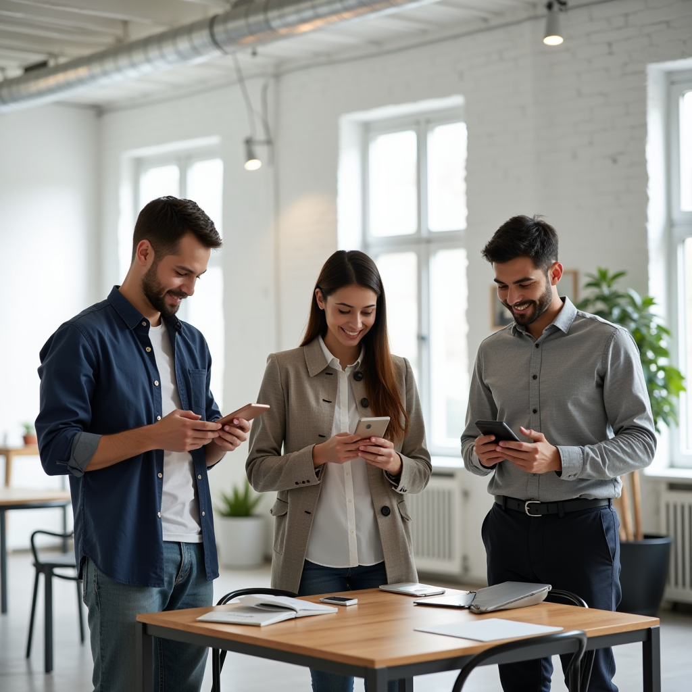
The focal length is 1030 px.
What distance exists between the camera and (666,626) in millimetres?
6047

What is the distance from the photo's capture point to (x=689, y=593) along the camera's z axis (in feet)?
20.7

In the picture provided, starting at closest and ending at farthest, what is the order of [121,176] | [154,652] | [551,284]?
[154,652] < [551,284] < [121,176]

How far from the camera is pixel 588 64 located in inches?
265

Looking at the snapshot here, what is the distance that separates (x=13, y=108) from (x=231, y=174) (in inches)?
73.3

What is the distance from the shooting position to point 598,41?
6.67 m

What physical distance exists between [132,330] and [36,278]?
7.15 m

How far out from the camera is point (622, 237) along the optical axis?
6613mm

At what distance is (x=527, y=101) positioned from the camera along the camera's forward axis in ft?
22.9

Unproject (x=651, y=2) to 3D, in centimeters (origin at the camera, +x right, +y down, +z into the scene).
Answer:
(191, -215, 645)

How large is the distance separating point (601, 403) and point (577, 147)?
3861 mm

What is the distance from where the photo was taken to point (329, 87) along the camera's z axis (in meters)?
8.20

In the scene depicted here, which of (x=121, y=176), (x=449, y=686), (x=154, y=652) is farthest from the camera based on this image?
(x=121, y=176)

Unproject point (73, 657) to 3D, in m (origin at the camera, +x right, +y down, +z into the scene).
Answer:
(-1.48, 1.69, 5.61)

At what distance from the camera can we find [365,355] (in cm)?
329

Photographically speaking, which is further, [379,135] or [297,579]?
[379,135]

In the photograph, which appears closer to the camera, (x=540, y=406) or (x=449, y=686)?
(x=540, y=406)

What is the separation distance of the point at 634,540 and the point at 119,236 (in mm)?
5922

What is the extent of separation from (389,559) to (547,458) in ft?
1.83

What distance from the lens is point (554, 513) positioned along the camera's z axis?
126 inches

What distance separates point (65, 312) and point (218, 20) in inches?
162

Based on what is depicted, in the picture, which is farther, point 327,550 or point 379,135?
point 379,135

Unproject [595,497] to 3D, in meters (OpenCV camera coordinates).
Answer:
(0.77, 0.47, 3.21)
